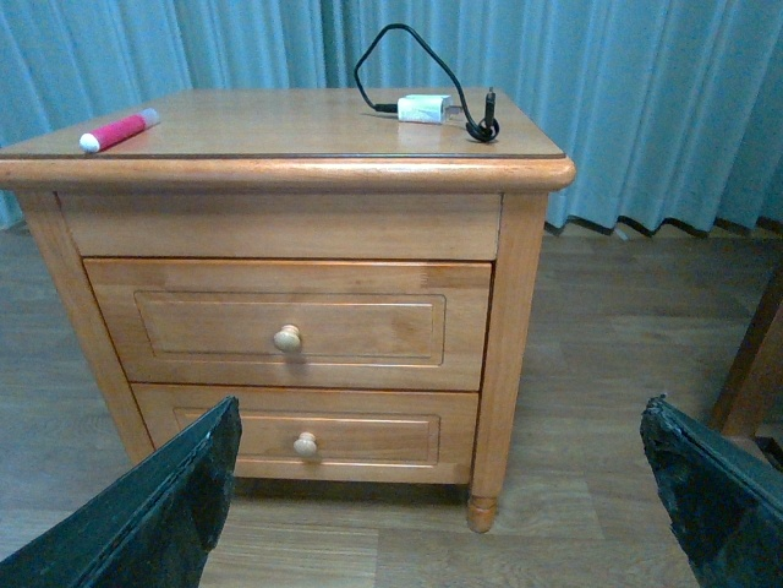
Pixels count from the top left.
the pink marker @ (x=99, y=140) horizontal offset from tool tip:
left: 24.7 centimetres
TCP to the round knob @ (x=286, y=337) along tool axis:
29.6 centimetres
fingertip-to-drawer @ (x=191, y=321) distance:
42.0 centimetres
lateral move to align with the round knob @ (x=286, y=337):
left: 10.6 centimetres
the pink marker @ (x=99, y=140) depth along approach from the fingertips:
32.7 centimetres
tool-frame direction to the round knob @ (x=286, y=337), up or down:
down
